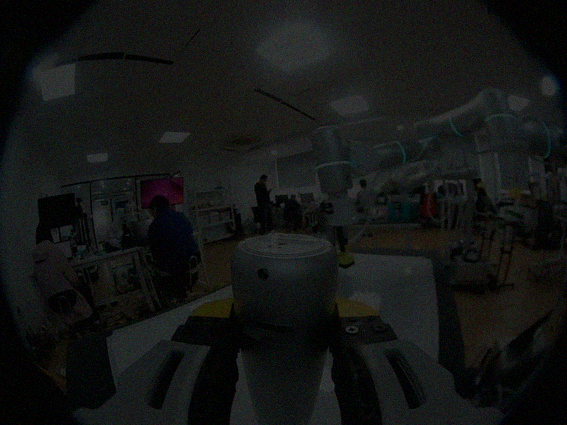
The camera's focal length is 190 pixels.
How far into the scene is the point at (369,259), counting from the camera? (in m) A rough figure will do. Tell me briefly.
0.7 meters or so.
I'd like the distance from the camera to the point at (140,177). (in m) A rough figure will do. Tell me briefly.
Roughly 4.3 meters from the viewpoint.
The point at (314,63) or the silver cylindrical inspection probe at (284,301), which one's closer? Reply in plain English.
The silver cylindrical inspection probe at (284,301), by the look of it.
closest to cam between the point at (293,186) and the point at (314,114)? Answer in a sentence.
That's the point at (314,114).
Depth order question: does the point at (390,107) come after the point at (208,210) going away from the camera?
no
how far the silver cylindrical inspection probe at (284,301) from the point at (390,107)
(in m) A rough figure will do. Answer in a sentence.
It comes to 4.0 meters.
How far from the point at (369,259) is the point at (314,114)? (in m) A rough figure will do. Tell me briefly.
About 3.5 meters apart.
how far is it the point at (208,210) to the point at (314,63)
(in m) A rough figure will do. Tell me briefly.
4.3 meters or so.
